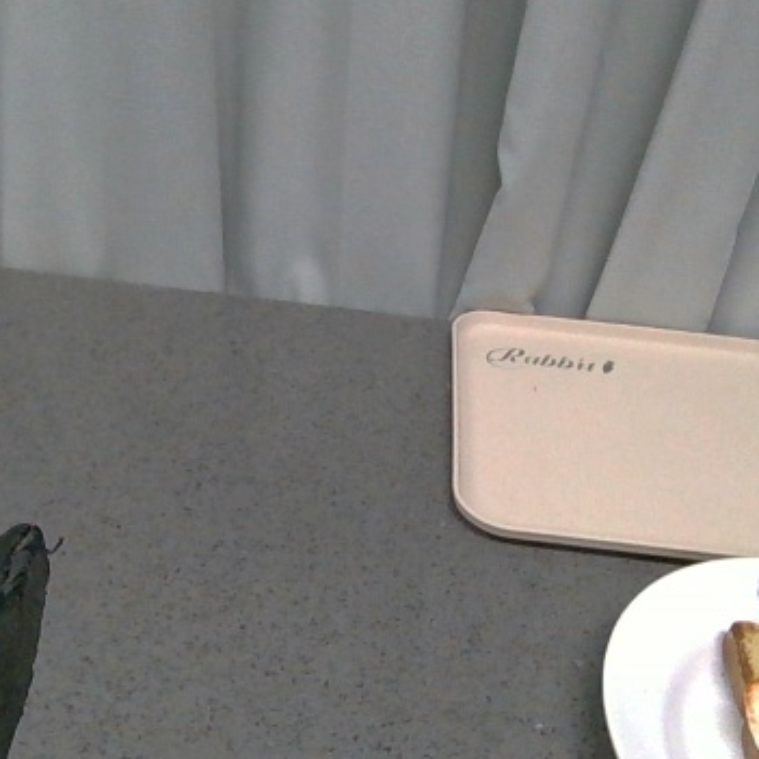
Q1. how to center the jaws on the plate at (675,710)? left or right, up or down, how much
[mm] Roughly is fine. Format: JSON Count right and up as positive.
A1. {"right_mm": 155, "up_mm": -256}

Q2. how far do the fingers have to go forward to get to the plate at (675,710)
[mm] Roughly is fine. Format: JSON
A2. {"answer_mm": 191}

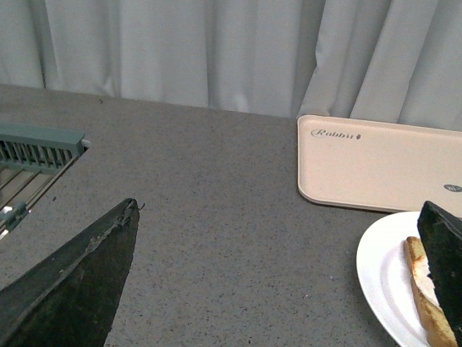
Q3. how to center the jaws on the plate at (387,266)? left or right, up or down, how much
[mm] Roughly is fine. Format: JSON Positive means right and up.
A3. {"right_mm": 162, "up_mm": -257}

Q4. how far do the fingers have to go forward to get to the plate at (387,266)
[mm] Roughly is fine. Format: JSON
A4. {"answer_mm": 199}

